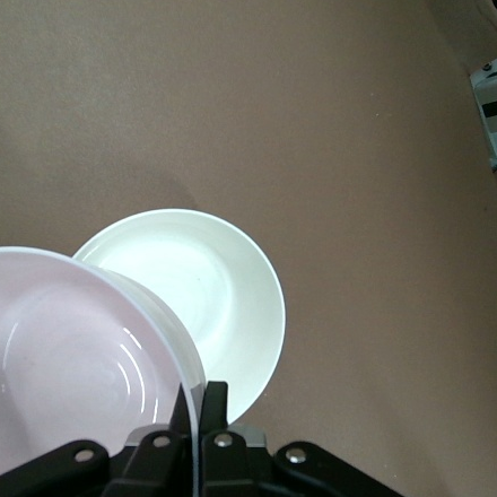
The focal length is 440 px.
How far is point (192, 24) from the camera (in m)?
0.253
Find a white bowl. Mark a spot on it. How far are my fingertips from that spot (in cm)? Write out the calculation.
Where the fingertips would meet: at (203, 407), depth ≈ 16.4 cm
White bowl: at (212, 276), depth ≈ 24.7 cm
Forward = object depth − fingertip depth = 24.7 − 16.4 = 8.3 cm
Right of the fingertips ≈ 0.0 cm
Down from the fingertips ≈ -4.3 cm
Distance = √(forward² + right² + down²) = √(8.3² + 0.0² + (-4.3)²) = 9.3 cm
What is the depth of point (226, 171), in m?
0.266
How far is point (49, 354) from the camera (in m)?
0.187
